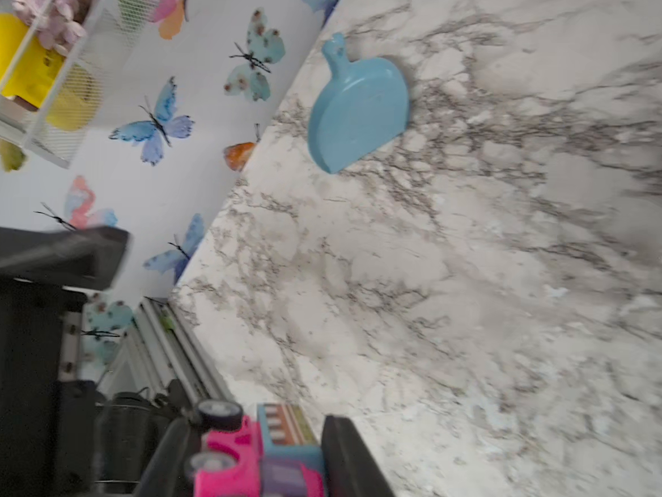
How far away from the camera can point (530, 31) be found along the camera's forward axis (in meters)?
0.425

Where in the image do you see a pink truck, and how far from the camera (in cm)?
[253, 483], 7.3 cm

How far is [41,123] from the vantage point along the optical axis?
347mm

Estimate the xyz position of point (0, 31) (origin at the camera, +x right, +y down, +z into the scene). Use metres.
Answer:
(-0.321, -0.198, 0.303)

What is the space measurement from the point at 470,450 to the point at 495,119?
0.281 meters

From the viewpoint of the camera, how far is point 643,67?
0.358 m

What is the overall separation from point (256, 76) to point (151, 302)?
1.445 ft

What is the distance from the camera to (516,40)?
431 mm

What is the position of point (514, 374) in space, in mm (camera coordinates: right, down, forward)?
(133, 87, 329)

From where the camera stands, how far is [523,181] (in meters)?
0.377

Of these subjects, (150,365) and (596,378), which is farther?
(150,365)

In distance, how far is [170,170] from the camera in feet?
2.073

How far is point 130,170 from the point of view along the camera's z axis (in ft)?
1.930

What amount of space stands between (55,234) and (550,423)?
0.333 metres

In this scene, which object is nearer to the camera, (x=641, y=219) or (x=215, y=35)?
(x=641, y=219)

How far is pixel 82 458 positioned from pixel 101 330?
0.575 metres

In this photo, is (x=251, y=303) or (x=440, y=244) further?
(x=251, y=303)

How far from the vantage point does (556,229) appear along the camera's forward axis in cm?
34.9
